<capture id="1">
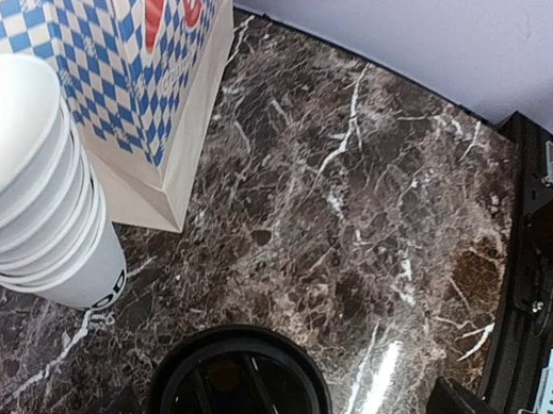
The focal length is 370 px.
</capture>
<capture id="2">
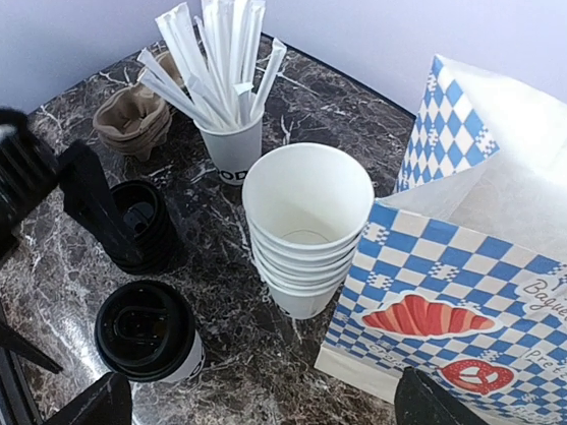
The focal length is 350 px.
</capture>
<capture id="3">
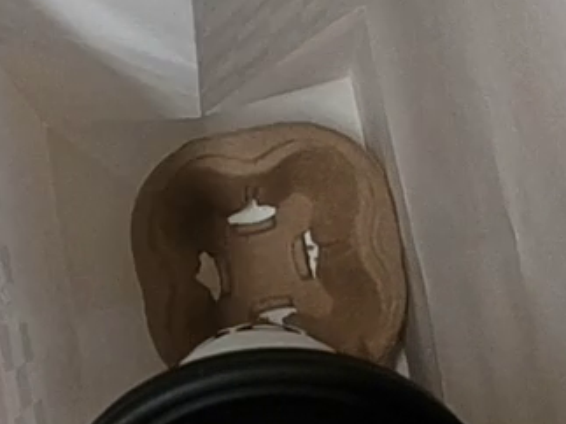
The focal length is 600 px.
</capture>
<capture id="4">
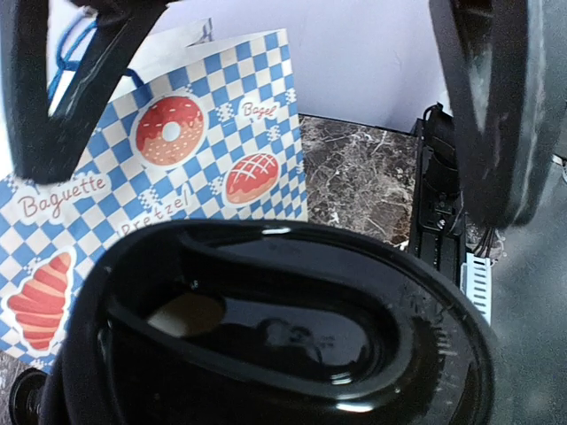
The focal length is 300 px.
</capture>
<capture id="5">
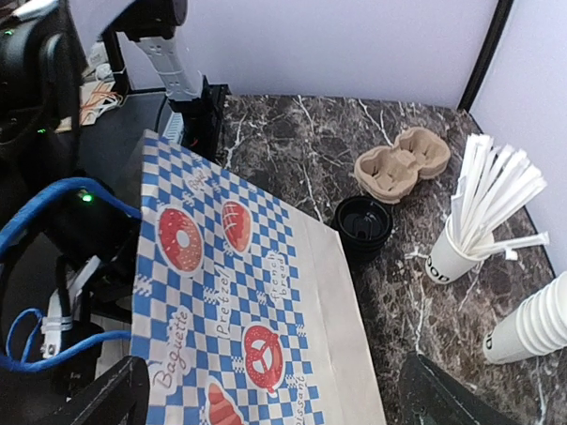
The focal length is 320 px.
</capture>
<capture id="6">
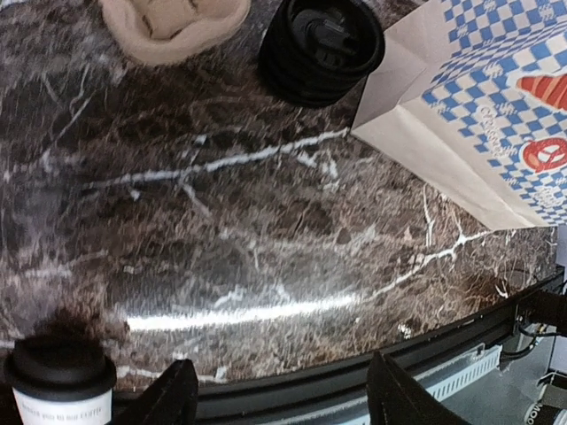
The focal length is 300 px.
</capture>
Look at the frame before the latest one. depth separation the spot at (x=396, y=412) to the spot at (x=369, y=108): 16.3 inches.
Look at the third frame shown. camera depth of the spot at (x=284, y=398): 3.6 inches.
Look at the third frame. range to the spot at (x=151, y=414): 3.5 inches.
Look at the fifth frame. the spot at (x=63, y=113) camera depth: 6.0 inches.
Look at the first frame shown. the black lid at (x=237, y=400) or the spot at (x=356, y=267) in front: The black lid at (x=237, y=400).
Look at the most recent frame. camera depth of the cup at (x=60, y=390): 5.3 inches.
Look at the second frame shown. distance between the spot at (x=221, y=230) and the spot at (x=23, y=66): 25.2 inches.
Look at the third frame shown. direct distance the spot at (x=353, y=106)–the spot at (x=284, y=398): 8.6 inches.
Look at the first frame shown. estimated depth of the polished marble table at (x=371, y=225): 13.1 inches.
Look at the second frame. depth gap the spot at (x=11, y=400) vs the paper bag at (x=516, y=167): 3.8 inches.
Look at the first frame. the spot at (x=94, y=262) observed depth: 7.4 inches.
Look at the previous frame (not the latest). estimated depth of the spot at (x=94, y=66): 33.3 inches.
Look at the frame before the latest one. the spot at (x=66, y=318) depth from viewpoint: 6.1 inches.
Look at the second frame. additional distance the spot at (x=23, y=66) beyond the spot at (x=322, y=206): 12.6 inches.
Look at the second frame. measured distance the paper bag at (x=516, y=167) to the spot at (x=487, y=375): 5.4 inches.
